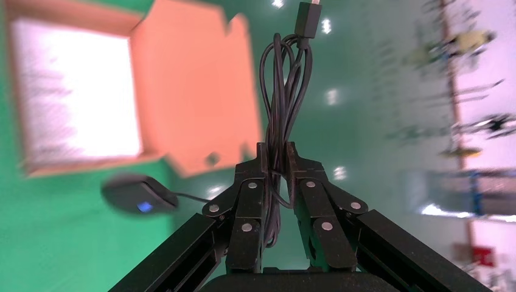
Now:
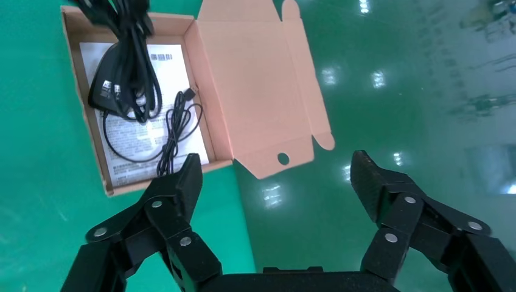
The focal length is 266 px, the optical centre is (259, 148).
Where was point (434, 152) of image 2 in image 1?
[365, 171]
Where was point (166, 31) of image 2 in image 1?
[114, 24]
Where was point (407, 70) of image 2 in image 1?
[351, 94]
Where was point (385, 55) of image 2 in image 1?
[332, 78]
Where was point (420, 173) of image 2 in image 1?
[350, 188]
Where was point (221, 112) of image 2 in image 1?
[161, 108]
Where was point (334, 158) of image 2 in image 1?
hidden
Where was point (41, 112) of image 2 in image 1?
out of view
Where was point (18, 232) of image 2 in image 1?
out of view
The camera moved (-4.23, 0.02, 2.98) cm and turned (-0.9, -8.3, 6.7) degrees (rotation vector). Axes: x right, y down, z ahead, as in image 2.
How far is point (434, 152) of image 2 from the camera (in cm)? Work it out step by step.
Match in image 1: (365, 171)
Lens distortion: small
Corrected for the turn = (365, 171) rotated by (0.9, 8.3, -6.7) degrees = (414, 153)
Disparity in x = 414 − 434 = -20 px
Pixels from centre = 414 − 259 = 155 px
Depth = (focal length × move right − pixels from centre × move ahead) ÷ disparity = (266 × (-4.23) − 155 × 2.98) ÷ (-20) = (-1125.18 − 461.9) ÷ (-20) = -1587.08 ÷ (-20) = 79.4 cm
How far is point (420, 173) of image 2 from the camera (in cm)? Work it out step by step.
Match in image 1: (350, 188)
Lens distortion: small
Corrected for the turn = (350, 188) rotated by (0.9, 8.3, -6.7) degrees = (399, 172)
Disparity in x = 399 − 420 = -21 px
Pixels from centre = 399 − 259 = 140 px
Depth = (focal length × move right − pixels from centre × move ahead) ÷ disparity = (266 × (-4.23) − 140 × 2.98) ÷ (-21) = (-1125.18 − 417.2) ÷ (-21) = -1542.38 ÷ (-21) = 73.4 cm
